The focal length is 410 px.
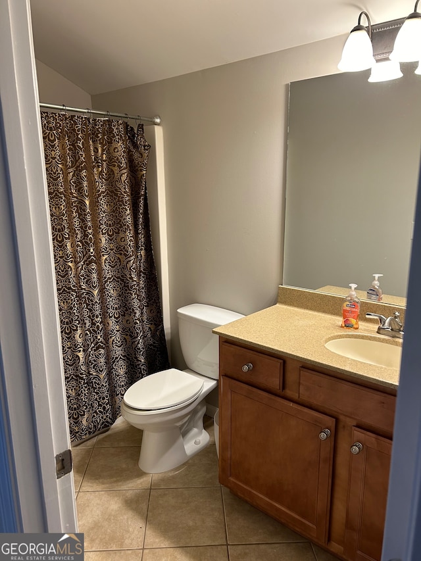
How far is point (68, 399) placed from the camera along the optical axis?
2.39 m

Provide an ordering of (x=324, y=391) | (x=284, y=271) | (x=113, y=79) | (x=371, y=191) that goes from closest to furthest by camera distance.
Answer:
(x=324, y=391)
(x=371, y=191)
(x=284, y=271)
(x=113, y=79)

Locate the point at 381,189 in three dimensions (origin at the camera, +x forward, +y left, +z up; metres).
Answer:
(1.80, -0.76, 0.40)

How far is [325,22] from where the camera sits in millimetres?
1718

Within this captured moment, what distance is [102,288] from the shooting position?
2473mm

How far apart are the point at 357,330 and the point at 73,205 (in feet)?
5.35

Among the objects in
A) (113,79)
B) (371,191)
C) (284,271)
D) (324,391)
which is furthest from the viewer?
(113,79)

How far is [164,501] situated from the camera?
201cm

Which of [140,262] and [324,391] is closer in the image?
[324,391]

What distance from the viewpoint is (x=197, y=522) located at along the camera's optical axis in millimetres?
1877

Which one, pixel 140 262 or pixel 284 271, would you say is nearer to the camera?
pixel 284 271

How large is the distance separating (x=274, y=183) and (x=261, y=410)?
1129 millimetres

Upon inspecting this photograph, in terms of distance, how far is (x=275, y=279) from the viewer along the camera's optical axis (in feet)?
7.25

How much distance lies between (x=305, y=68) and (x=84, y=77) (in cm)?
156

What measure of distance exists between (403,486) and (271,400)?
1.22 metres

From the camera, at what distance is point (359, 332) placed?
5.81 feet

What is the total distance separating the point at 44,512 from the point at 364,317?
4.95 feet

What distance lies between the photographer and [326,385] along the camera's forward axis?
1.49 metres

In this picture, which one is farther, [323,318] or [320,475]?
[323,318]

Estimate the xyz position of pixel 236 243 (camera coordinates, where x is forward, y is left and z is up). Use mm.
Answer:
(2354, -150, 212)

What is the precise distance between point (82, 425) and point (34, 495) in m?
1.70

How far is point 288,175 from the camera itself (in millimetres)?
2059

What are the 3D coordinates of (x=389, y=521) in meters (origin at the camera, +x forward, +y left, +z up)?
(0.50, -0.22, -0.30)
